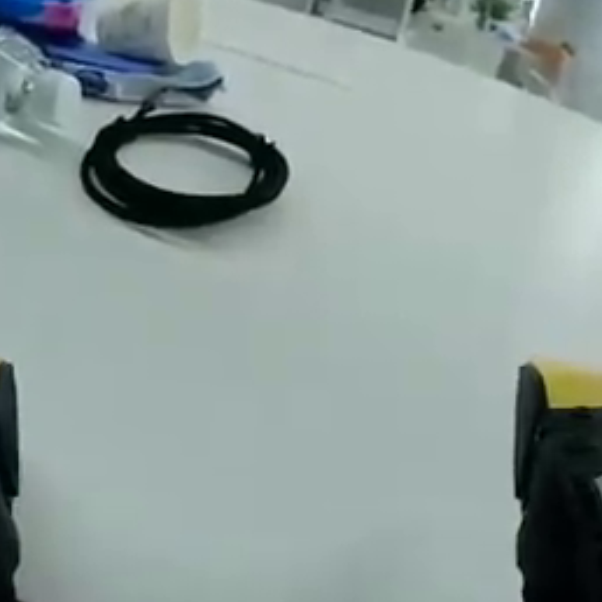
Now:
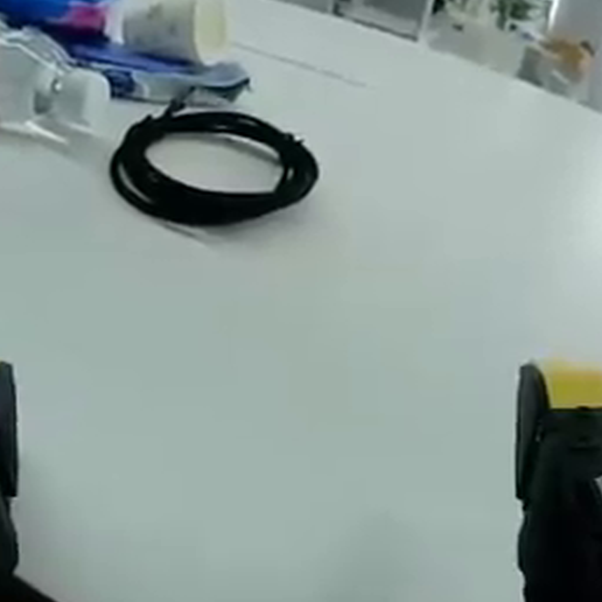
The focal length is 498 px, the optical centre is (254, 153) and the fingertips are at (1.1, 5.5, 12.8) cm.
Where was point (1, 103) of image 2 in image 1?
out of view
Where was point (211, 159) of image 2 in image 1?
[182, 161]
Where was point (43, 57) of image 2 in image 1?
[15, 57]
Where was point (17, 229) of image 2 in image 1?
out of view
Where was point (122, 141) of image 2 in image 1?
[93, 142]
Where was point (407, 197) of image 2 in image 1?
[382, 198]
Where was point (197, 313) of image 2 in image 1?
[168, 316]
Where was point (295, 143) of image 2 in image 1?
[266, 145]
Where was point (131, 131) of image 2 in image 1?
[102, 133]
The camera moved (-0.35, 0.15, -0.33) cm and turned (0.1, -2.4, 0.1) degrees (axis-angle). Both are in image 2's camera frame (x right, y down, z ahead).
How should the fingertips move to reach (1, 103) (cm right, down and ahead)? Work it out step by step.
In image 1: out of view, so can't triangulate
Estimated depth: about 28.2 cm
Right of the camera: about -15.9 cm
Down from the camera: about -3.2 cm
From the fingertips = (right, down, depth) - fingertips = (-15.9, -3.2, 28.2) - (1.1, 5.5, 12.8) = (-17.0, -8.7, 15.4) cm
Between the fingers? no
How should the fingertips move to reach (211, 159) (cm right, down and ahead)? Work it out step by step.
In image 1: (182, 161)
Lens distortion: small
With the camera's turn undone = (182, 161) rotated by (-0.1, 2.4, -0.1) degrees = (203, 162)
Disparity in x = 203 - 211 = -8 px, too small to triangulate
Estimated depth: about 31.9 cm
Right of the camera = (x - centre x) * depth / focal length = (211 - 254) * 31.9 / 498 = -2.8 cm
Down from the camera = (y - centre y) * depth / focal length = (159 - 153) * 31.9 / 498 = 0.4 cm
From the fingertips = (right, down, depth) - fingertips = (-2.8, 0.4, 31.9) - (1.1, 5.5, 12.8) = (-3.9, -5.1, 19.1) cm
Between the fingers? no
